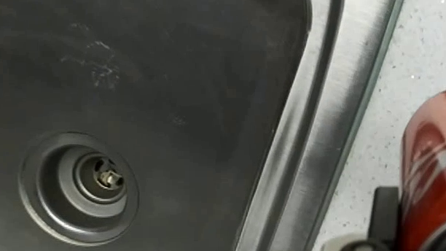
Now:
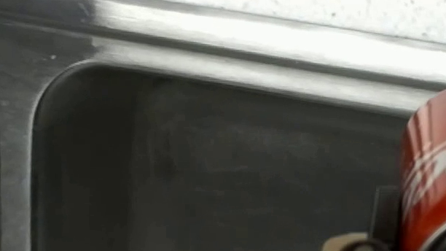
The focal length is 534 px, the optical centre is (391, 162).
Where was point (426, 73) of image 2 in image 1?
out of view
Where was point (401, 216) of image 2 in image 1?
on the gripper
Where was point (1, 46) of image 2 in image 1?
out of view
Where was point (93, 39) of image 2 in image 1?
out of view
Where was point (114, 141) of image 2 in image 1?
out of view
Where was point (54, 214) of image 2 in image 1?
out of view
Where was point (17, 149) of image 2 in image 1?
out of view
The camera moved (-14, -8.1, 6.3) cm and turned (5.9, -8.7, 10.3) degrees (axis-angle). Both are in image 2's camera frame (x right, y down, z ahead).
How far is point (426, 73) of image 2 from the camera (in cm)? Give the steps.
Same point in image 1: out of view, so can't triangulate
Depth ≈ 29.7 cm
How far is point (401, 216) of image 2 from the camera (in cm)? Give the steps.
Same point in image 1: it moves with the camera, so can't triangulate
Depth ≈ 14.9 cm
